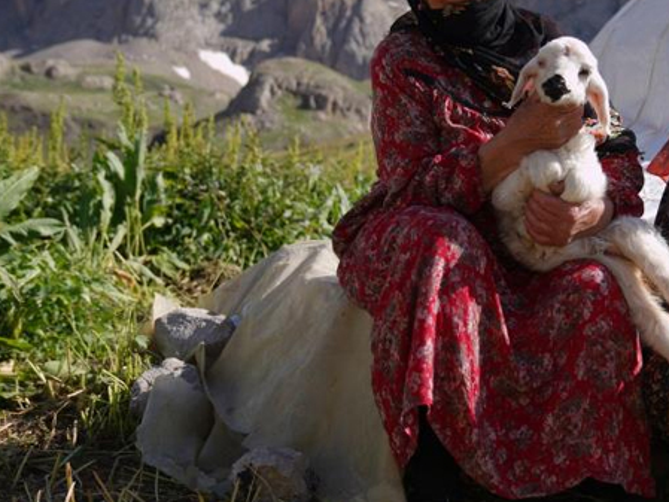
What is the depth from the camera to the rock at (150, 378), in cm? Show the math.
Opposite edges: (130, 401), (198, 372)
Real size across the line of sight: about 21.8 cm
Size in pixels = sqrt((198 - 130)^2 + (401 - 372)^2) = 74 px
Focal length: about 1010 px
Distance = focal length * real size / size in pixels = 1010 * 21.8 / 74 = 297.5 cm
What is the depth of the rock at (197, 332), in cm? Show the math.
Opposite edges: (153, 323), (232, 333)
Real size across the line of sight: about 25.9 cm
Size in pixels = sqrt((232 - 153)^2 + (333 - 323)^2) = 80 px
Distance = focal length * real size / size in pixels = 1010 * 25.9 / 80 = 327.0 cm
